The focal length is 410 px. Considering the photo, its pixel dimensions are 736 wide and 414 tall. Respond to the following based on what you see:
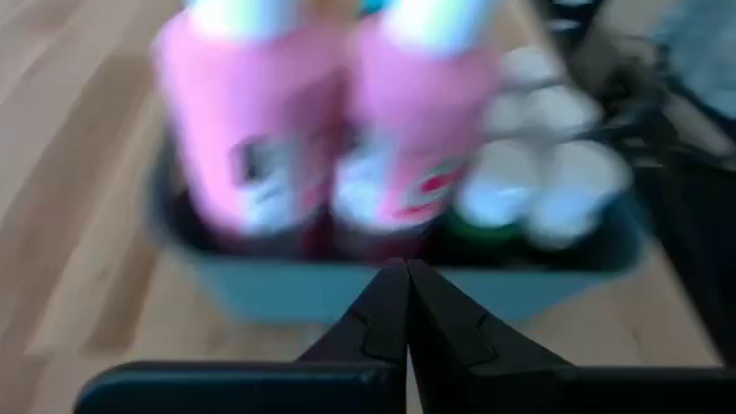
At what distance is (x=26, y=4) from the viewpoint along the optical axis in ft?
1.10

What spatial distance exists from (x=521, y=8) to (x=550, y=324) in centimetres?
39.5

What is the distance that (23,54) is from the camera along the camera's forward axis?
297 millimetres

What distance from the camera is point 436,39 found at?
10.3 centimetres

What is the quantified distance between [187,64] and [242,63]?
13 millimetres

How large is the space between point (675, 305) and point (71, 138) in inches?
15.63

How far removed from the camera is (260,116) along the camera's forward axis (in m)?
0.10

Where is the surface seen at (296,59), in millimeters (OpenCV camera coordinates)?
(-18, -37, 101)

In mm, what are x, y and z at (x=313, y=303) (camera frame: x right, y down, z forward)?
(-24, 42, 178)

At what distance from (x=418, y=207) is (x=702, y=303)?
0.23 m

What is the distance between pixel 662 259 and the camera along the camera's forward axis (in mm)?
274

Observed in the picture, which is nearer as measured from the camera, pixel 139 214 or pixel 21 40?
pixel 139 214

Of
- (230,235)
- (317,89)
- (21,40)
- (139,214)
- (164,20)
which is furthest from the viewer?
(164,20)

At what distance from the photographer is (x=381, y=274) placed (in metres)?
0.09

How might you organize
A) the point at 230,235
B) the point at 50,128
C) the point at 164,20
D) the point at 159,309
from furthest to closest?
the point at 164,20
the point at 50,128
the point at 159,309
the point at 230,235

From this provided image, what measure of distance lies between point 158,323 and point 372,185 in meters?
0.14

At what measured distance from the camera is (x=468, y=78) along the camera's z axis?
10.9 centimetres

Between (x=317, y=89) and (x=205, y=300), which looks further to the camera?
(x=205, y=300)

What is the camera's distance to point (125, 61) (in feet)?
1.02

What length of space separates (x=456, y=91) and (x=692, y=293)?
0.26 m

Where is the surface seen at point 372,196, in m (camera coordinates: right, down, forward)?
(0.001, -0.003, 0.138)

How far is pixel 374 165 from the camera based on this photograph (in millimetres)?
128
